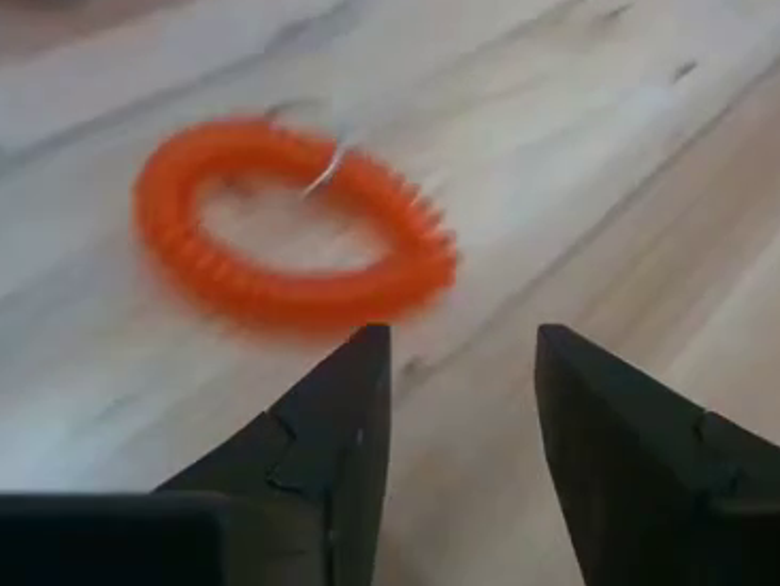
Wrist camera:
1. Am I, at my fingertips, closer than 14 cm to the orange keychain at [241, 148]? Return a boolean.
True
